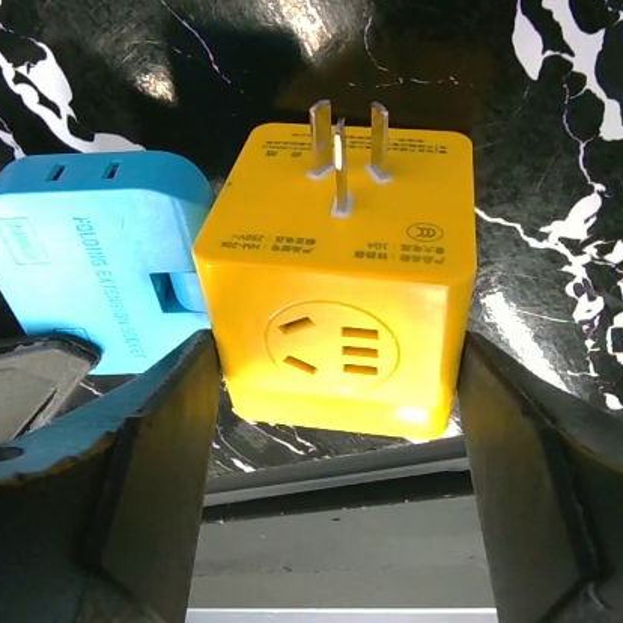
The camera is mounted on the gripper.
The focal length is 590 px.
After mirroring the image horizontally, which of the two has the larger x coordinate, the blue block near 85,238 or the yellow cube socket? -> The blue block.
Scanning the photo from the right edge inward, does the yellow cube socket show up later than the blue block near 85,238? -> No.
